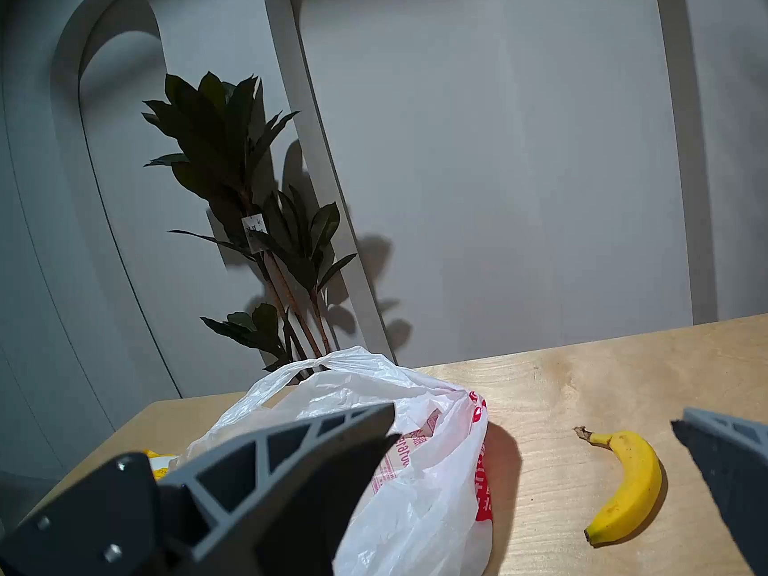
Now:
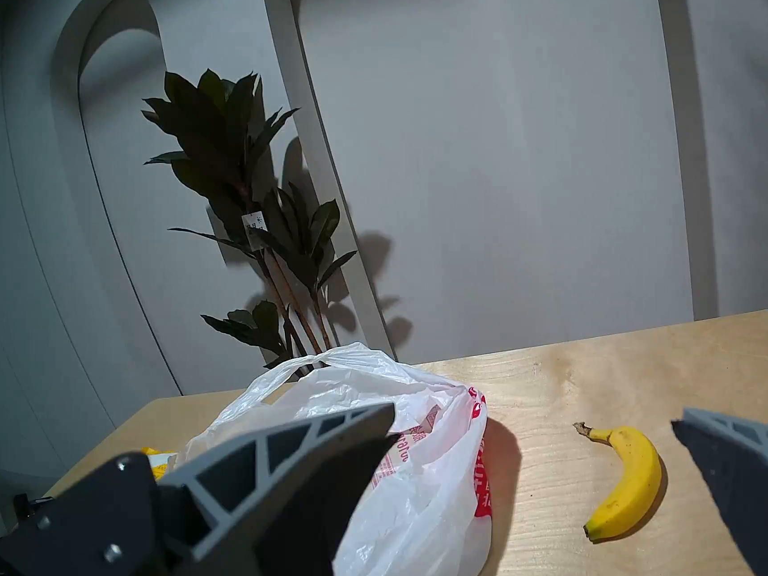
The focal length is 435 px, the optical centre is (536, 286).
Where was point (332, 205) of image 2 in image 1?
[332, 207]
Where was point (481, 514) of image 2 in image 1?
[482, 518]
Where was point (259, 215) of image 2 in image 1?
[259, 218]
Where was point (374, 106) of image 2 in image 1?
[375, 109]
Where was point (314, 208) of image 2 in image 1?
[314, 211]
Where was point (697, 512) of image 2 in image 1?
[697, 517]
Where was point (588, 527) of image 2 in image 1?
[589, 531]
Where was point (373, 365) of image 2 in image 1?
[374, 369]
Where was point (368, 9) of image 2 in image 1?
[368, 12]
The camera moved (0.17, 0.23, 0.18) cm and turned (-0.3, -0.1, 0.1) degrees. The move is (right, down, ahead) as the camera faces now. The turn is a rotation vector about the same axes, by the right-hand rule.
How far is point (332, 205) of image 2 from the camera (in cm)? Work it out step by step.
In image 1: (332, 207)
Lens distortion: small
With the camera's turn undone = (332, 207) rotated by (0.3, 0.1, -0.1) degrees = (333, 205)
Parallax in x = 333 - 332 = 1 px, too small to triangulate
Depth by eye: about 145.3 cm
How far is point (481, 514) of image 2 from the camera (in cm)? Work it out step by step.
In image 1: (482, 518)
Lens distortion: too large to triangulate
Depth by eye: about 37.7 cm
